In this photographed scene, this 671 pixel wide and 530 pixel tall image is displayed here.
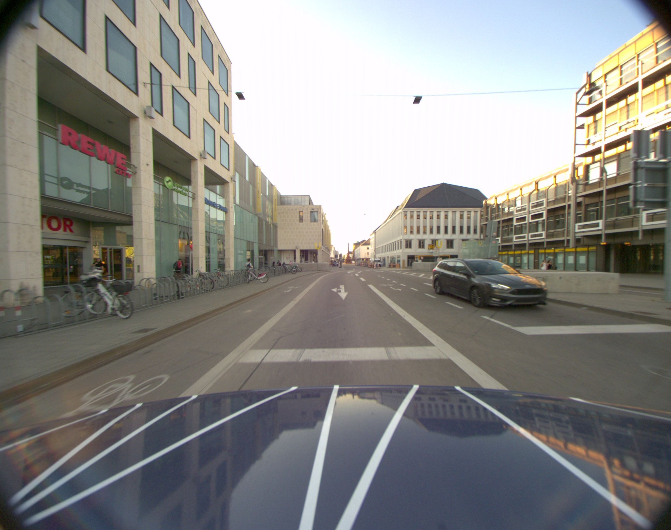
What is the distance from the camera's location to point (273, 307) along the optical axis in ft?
28.0

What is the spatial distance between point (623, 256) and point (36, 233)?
43.5 m

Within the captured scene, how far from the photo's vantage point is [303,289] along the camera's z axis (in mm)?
13441

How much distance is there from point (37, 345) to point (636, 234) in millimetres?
35346

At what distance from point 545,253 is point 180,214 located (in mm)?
43010

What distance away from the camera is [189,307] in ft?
28.1

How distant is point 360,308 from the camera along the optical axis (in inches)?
314

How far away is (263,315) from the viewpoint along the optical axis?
287 inches

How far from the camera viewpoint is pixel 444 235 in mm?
52382

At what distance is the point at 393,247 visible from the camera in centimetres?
6230

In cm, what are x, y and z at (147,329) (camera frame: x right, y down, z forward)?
(-464, 150, 577)

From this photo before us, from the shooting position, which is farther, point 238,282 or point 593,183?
point 593,183

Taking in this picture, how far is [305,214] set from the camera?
172 ft

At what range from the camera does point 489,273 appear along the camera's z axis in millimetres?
8167

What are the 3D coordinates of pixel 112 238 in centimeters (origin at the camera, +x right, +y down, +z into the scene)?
(-1544, -201, 1625)

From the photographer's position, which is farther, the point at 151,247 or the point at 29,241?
the point at 151,247

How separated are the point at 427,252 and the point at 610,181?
1236 inches

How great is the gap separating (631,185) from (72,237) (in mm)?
25666

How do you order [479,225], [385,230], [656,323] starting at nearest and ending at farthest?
[656,323]
[479,225]
[385,230]

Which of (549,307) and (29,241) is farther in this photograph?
(29,241)

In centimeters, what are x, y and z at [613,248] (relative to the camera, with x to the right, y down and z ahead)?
(2836, -195, 2414)

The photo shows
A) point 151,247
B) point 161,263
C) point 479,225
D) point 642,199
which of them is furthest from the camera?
point 479,225

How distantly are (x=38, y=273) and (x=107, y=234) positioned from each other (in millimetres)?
9734
